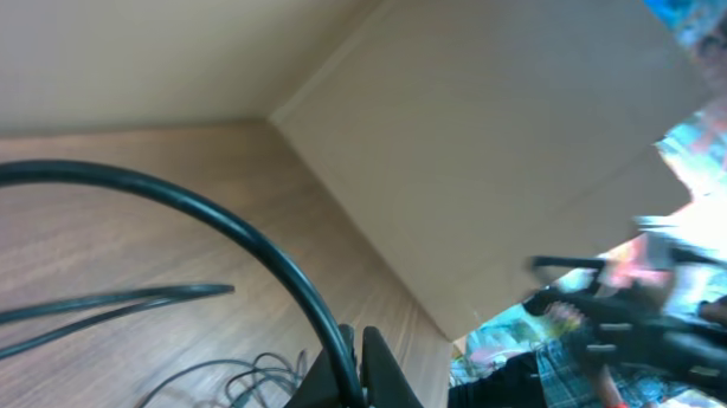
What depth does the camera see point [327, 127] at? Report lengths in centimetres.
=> I'd say 100.8 centimetres.
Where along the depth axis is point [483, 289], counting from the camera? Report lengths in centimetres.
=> About 99.7 centimetres.
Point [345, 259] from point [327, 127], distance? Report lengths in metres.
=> 0.355 metres
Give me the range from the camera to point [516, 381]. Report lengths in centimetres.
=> I'd estimate 146.4 centimetres.
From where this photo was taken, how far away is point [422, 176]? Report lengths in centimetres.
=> 97.1 centimetres.
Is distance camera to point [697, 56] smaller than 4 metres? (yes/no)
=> Yes.
